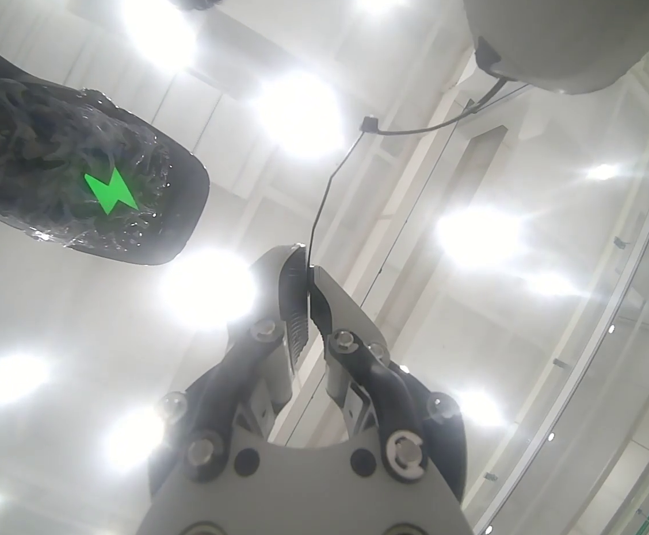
> The spot at pixel 66,395 vs the spot at pixel 408,177: is the first one farther from the camera?
No.
> the depth at the spot at pixel 524,449?
3.26 meters.
> Not the pixel distance, the real one: how far is the spot at pixel 396,20 from the spot at pixel 408,177?
2.59 meters.
